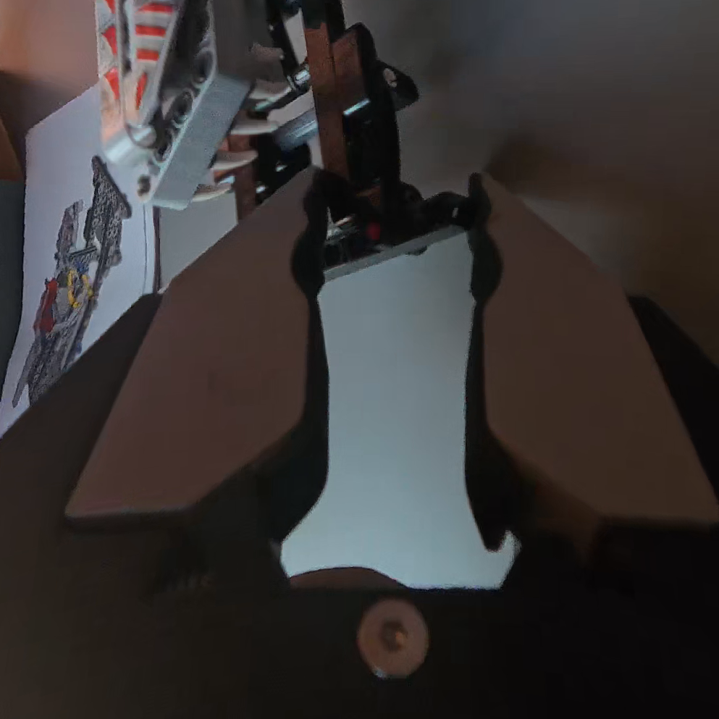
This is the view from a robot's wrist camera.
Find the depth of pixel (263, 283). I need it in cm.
It's 9.6 centimetres away.
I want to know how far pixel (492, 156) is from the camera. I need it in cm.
That's 14.3 centimetres.
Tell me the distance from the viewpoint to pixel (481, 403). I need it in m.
Roughly 0.078 metres.
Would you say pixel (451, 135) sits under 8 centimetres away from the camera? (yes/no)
no
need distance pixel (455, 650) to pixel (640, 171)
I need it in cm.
I get 10.7 centimetres.
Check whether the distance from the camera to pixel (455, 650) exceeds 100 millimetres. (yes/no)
no
